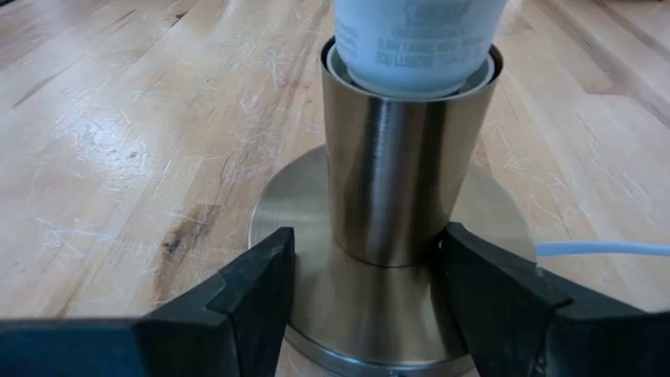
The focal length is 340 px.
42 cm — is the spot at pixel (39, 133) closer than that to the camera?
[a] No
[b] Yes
b
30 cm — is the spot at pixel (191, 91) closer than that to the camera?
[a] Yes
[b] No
a
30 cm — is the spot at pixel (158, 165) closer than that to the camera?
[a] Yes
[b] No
a
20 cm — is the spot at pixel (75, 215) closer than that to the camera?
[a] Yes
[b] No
a
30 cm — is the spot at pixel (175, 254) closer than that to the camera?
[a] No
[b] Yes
b
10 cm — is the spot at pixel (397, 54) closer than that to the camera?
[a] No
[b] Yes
b
